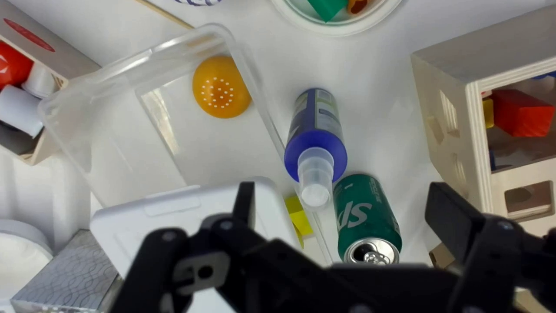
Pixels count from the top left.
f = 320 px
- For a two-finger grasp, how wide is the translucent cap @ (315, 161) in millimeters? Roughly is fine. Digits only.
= 22
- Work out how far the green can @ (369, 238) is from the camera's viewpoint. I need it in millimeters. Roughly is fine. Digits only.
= 307
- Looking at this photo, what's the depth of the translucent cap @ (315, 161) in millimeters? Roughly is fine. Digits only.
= 230
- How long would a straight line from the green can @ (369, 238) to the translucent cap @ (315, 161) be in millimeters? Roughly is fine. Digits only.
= 123
